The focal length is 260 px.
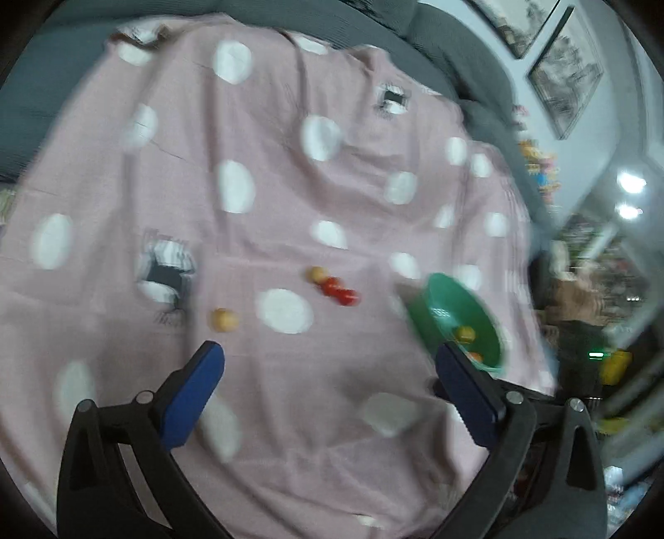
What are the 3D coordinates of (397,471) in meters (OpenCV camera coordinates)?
(0.073, 0.223, 0.211)

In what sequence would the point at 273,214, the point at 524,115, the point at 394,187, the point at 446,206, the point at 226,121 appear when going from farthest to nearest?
the point at 524,115
the point at 446,206
the point at 394,187
the point at 273,214
the point at 226,121

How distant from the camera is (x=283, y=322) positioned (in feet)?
1.02

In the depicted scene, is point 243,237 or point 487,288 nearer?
point 243,237

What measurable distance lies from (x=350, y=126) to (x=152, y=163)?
0.30m

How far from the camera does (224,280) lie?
1.009 feet

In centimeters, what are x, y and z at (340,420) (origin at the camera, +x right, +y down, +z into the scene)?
(0.8, 15.4, 23.1)

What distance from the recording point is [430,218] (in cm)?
57.8

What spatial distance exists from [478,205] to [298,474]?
700 millimetres

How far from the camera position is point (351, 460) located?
0.632 ft

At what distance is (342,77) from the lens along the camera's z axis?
1.090ft

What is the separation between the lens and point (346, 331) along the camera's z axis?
0.35 metres

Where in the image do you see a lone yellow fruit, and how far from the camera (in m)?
(224, 319), 0.252 m

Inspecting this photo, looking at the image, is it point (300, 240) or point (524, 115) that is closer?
point (300, 240)

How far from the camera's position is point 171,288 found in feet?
0.80

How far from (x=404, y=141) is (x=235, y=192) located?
0.32 meters

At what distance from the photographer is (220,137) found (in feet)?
0.94

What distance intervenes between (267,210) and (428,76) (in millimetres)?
546
